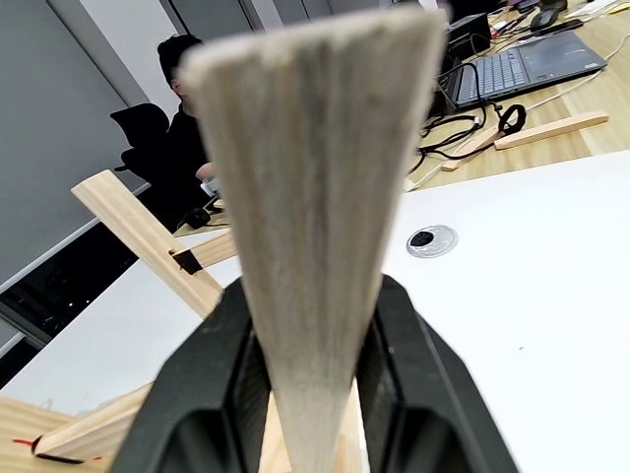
the surface at [311, 336] depth estimate (cm): 7
the surface at [467, 35] depth from viewpoint (cm): 90
range to the surface at [600, 317] (cm): 22
range to the surface at [343, 250] (cm): 6
camera range to the surface at [426, 230] (cm): 37
